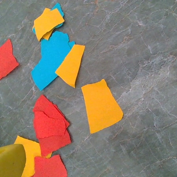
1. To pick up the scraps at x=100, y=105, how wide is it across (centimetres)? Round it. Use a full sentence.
From the image, the width of the scraps at x=100, y=105 is estimated at 4 centimeters.
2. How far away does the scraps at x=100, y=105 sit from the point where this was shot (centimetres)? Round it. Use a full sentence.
The scraps at x=100, y=105 has a depth from the camera of 22 centimeters.
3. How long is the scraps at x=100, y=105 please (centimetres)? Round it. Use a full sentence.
From one end to the other, the scraps at x=100, y=105 is roughly 6 centimeters.
